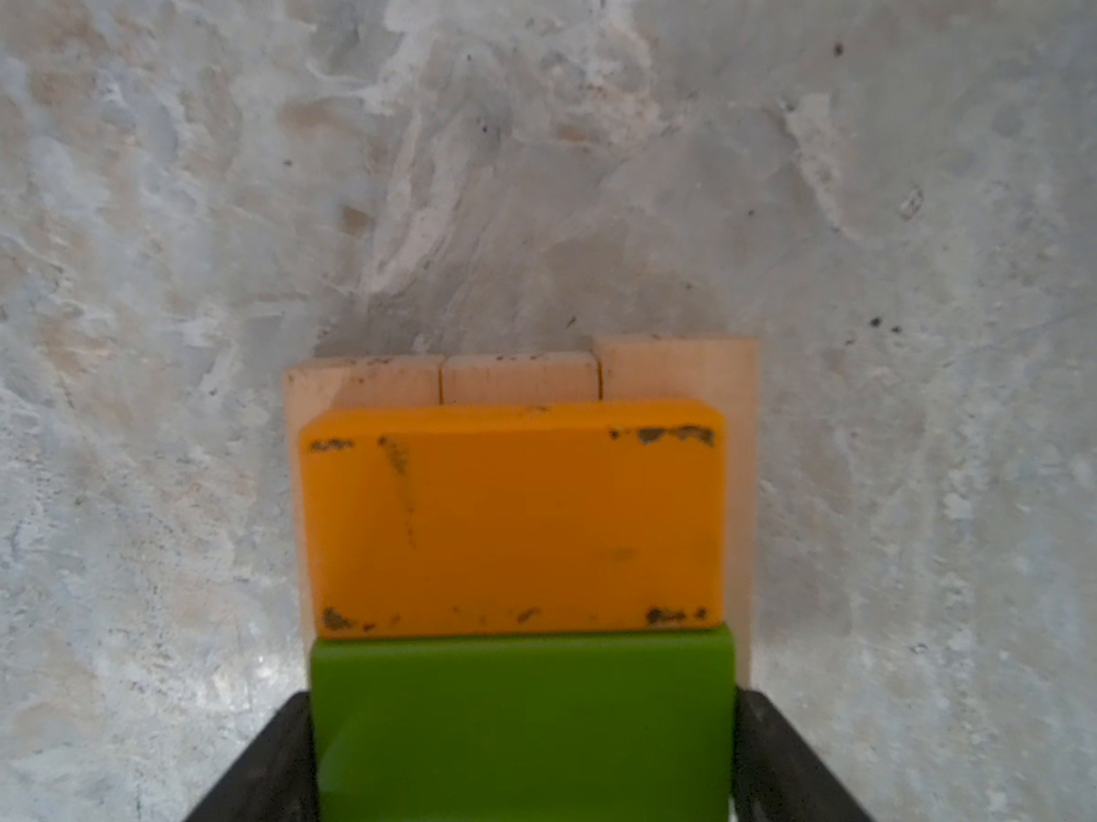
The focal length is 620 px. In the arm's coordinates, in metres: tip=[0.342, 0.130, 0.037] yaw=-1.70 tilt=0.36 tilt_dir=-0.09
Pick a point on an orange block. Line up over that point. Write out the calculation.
Orange block: at (512, 516)
Spot straight below the gripper: (518, 729)
Offset right in the image ~ 0.000 m
Offset up in the image ~ 0.033 m
Image right, in the arm's axes = (cos(yaw), sin(yaw)) = (cos(-1.70), sin(-1.70)) = (-0.129, -0.992)
Image up, in the arm's axes = (-sin(yaw), cos(yaw)) = (0.992, -0.129)
Move = offset right * image right + offset up * image up = 0.000 * (-0.129, -0.992) + 0.033 * (0.992, -0.129) = (0.033, -0.004) m
Goal = tip + move = (0.342, 0.130) + (0.033, -0.004) = (0.375, 0.126) m
Distance to move = sqrt(0.033**2 + (-0.004)**2) = 0.033 m
Lined up before the move (within 0.02 m)? 0.033 >= 0.02, so no
